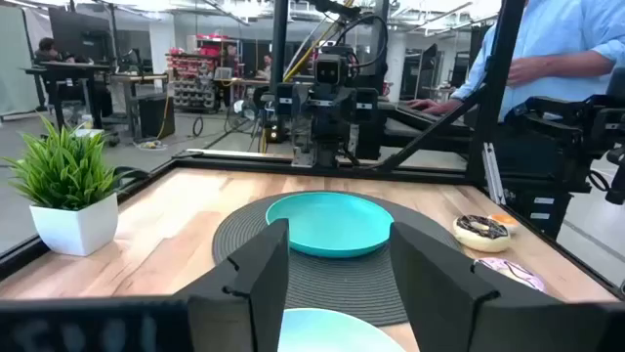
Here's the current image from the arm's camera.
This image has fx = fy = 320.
What's the straight distance from the point at (180, 203) over to the point at (58, 70)? Answer in cm.
Answer:
404.6 cm
What's the straight distance from the point at (330, 288) over to the point at (193, 273)? Answer in cm.
Answer:
17.7 cm
What's the straight distance from the point at (347, 249) over to the point at (520, 261)? Answer in cm.
Answer:
27.6 cm
What is the depth value of the point at (304, 227)? Answer in cm.
Answer:
55.2 cm
I want to know how far the point at (193, 273) is from the camera. Answer in cm.
Answer:
40.8 cm
Going by depth from the camera, is the point at (180, 203) the nearer one relative to the point at (520, 261)? True or false?
Answer:
false
